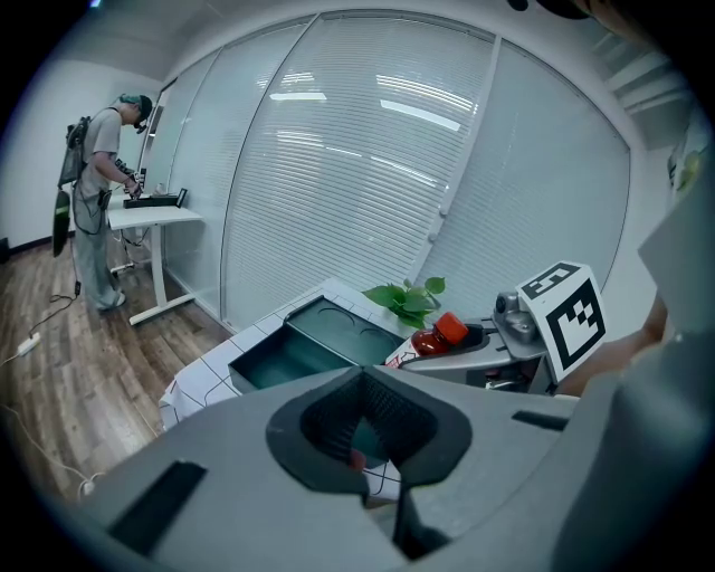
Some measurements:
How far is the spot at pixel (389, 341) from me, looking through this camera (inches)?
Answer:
14.1 in
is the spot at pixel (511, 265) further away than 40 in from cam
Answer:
No
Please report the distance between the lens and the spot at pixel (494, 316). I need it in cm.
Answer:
16.1 cm
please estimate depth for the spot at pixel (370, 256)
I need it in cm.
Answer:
71.6 cm
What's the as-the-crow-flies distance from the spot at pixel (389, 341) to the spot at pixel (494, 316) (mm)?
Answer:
234 mm
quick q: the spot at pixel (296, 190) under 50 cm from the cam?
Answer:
No
